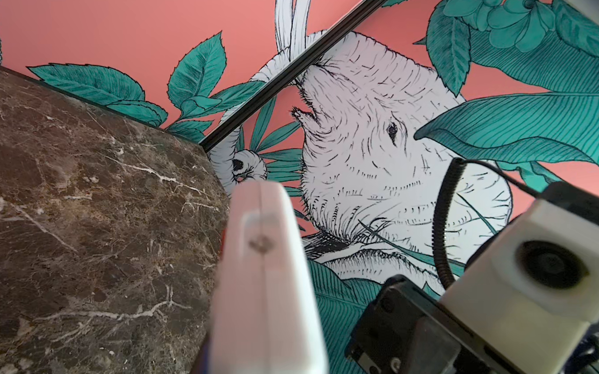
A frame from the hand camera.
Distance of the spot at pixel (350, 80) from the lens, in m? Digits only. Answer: 0.879
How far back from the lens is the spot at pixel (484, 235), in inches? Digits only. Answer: 30.6
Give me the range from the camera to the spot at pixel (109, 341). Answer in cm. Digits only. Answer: 32.1
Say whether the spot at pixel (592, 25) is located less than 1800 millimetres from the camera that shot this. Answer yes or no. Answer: yes
